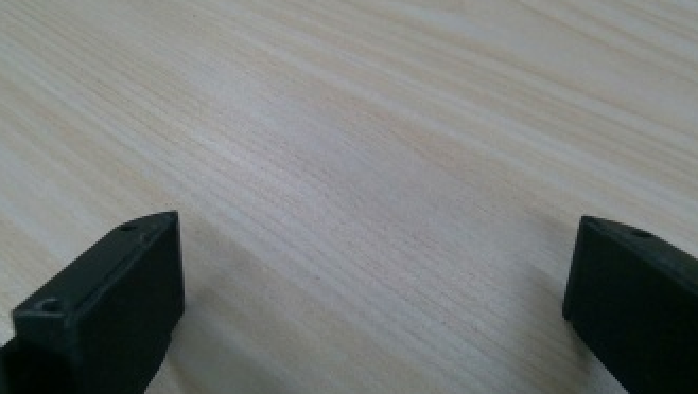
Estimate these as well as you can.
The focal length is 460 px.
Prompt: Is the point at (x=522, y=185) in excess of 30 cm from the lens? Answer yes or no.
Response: No.

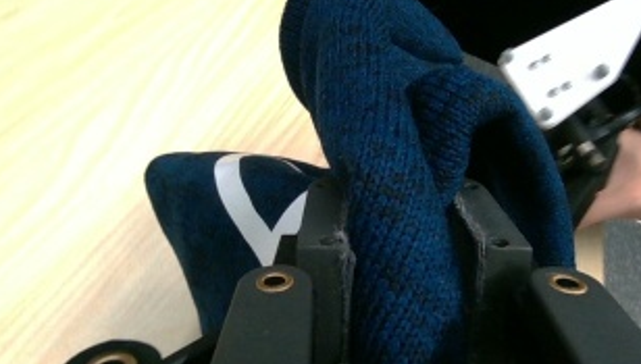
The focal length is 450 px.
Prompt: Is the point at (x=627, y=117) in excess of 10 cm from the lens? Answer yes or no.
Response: Yes.

